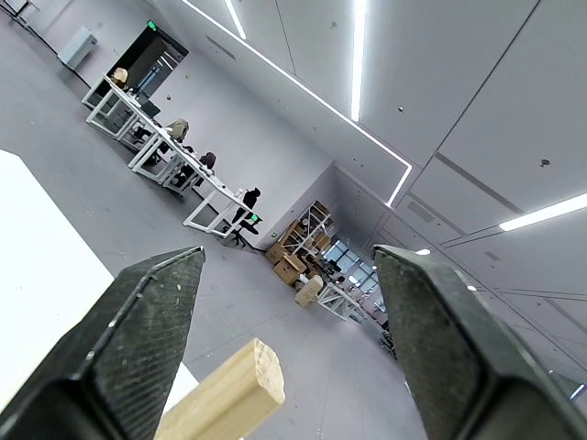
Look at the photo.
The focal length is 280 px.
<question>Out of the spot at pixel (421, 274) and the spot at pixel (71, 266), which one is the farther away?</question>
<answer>The spot at pixel (71, 266).</answer>
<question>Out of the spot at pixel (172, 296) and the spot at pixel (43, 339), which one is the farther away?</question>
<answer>The spot at pixel (43, 339).</answer>
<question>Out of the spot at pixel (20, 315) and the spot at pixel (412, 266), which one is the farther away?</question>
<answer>The spot at pixel (20, 315).</answer>
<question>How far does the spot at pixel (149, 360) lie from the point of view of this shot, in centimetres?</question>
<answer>6.7cm.</answer>
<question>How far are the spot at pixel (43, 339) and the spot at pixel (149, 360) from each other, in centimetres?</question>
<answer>37.3cm.</answer>
